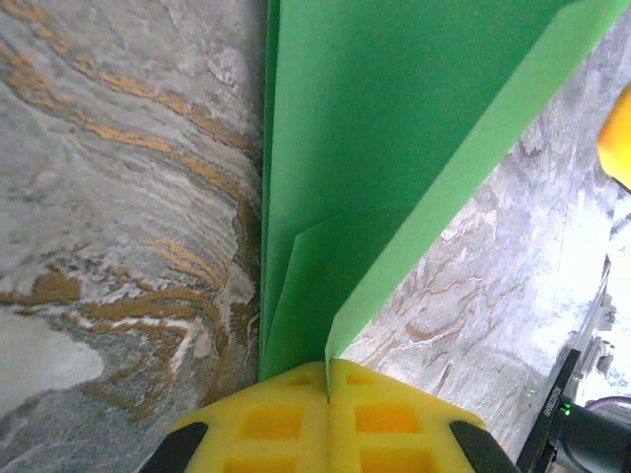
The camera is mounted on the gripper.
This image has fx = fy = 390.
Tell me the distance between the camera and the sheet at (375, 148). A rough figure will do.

8 centimeters

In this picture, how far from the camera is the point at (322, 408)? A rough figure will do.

7 centimeters

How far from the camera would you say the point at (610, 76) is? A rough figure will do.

30 centimeters

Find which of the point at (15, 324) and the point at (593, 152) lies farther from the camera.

the point at (593, 152)

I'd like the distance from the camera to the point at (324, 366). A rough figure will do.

9 centimeters

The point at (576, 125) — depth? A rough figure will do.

25 centimeters

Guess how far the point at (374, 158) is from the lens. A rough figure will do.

8 centimeters

